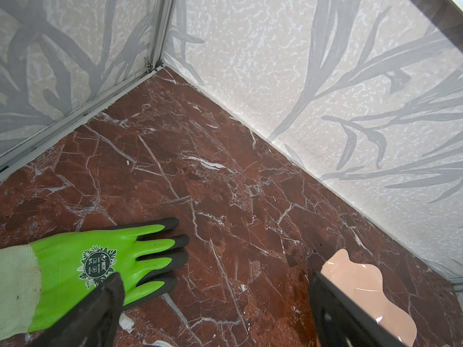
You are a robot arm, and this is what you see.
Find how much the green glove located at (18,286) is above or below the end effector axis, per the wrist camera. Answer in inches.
4.0 inches down
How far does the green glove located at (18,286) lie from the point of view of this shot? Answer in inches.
8.0 inches
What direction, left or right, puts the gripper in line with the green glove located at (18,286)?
left
